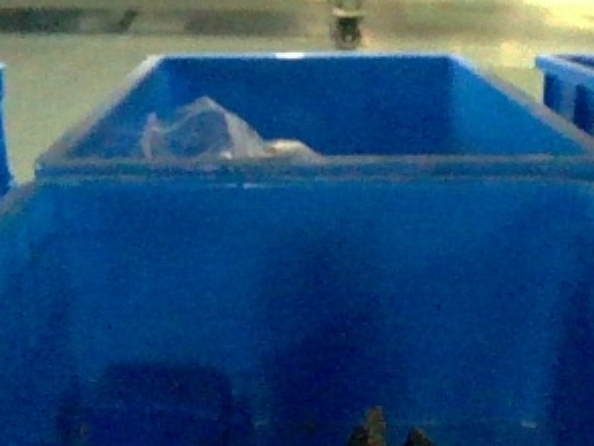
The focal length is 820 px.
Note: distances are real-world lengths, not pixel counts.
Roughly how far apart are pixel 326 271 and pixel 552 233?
13.0 cm

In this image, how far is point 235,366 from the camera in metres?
0.49

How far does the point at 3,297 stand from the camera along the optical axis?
0.38 meters

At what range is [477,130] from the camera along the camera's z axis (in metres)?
0.79

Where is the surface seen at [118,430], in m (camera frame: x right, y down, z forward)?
(-0.098, 0.115, 0.445)

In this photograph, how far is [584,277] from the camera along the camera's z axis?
43.7cm

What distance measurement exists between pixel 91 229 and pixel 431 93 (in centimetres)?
54.8

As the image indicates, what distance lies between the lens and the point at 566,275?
1.486 feet

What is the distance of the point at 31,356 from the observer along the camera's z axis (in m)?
0.41

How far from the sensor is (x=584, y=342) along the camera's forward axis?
434 mm

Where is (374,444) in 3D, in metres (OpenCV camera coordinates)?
(0.009, 0.025, 0.090)

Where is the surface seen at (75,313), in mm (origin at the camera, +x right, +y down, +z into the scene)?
(-128, 53, 475)

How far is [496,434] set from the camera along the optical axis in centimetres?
48.1

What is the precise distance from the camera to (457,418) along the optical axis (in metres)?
0.49
